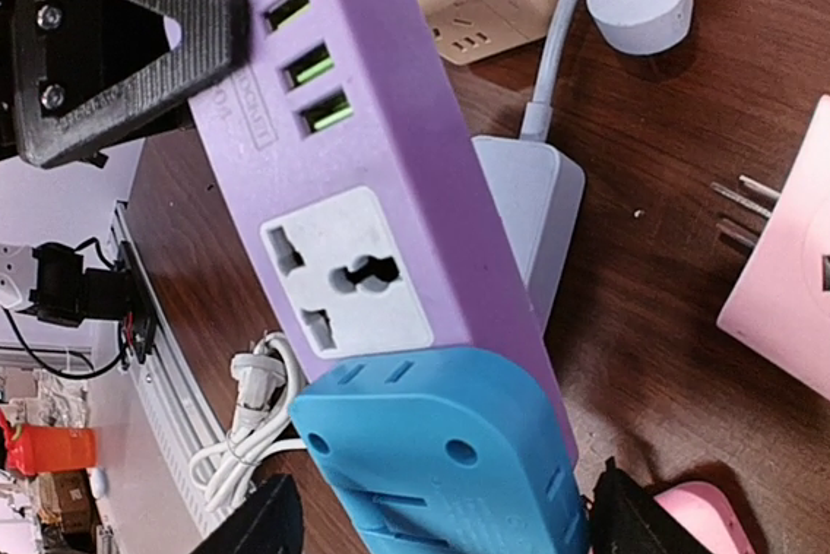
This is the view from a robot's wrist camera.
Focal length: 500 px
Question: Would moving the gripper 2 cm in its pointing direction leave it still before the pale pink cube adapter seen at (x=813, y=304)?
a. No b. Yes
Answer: a

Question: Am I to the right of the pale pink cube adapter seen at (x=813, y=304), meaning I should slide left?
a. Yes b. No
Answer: b

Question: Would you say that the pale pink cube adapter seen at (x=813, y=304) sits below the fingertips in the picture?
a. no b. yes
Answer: a

